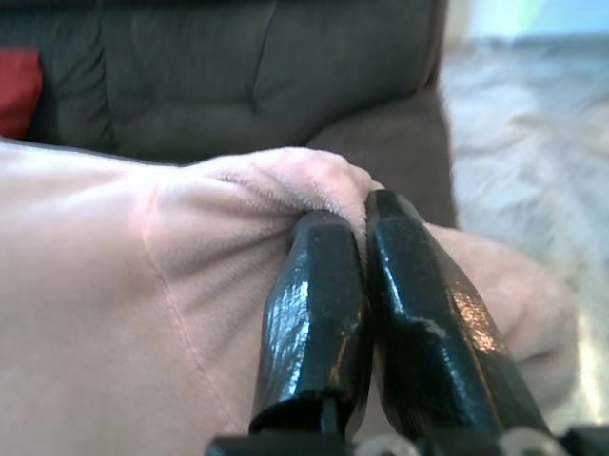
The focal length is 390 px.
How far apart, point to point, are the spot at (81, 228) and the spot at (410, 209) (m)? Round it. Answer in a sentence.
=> A straight line from the spot at (81, 228) to the spot at (410, 209) would be 0.08 meters long.
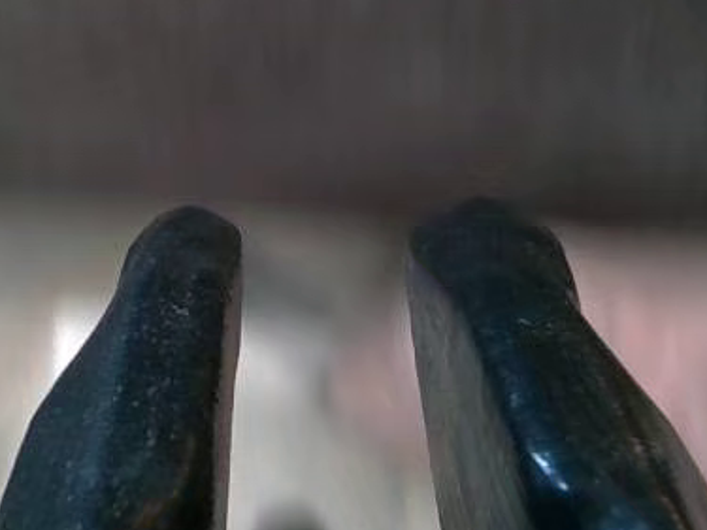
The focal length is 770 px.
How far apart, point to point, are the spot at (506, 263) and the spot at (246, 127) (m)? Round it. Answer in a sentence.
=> A straight line from the spot at (506, 263) to the spot at (246, 127) would be 0.28 meters long.
